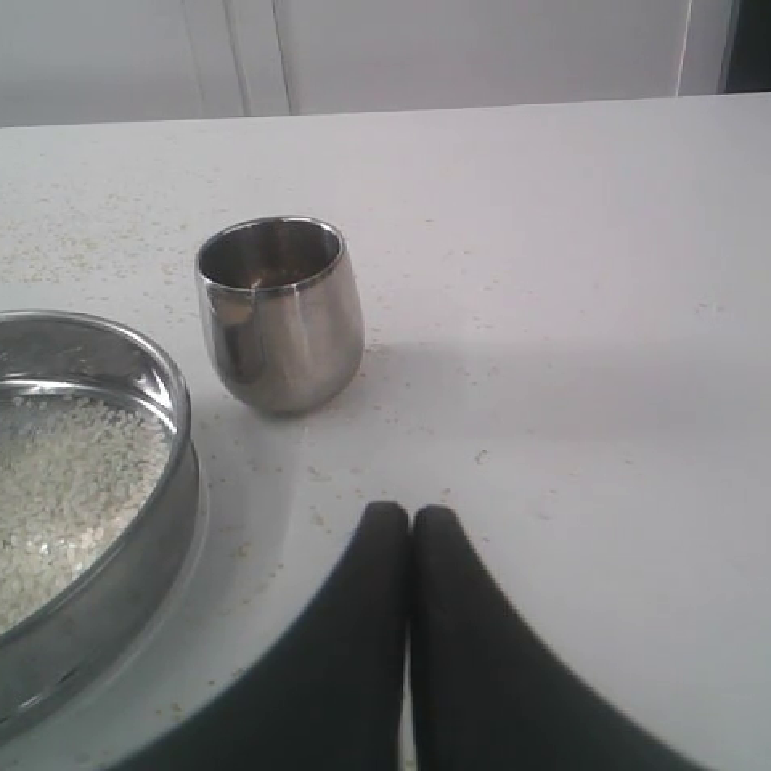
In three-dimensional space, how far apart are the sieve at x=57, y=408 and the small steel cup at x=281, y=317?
About 5.1 inches
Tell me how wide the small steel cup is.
About 2.9 inches
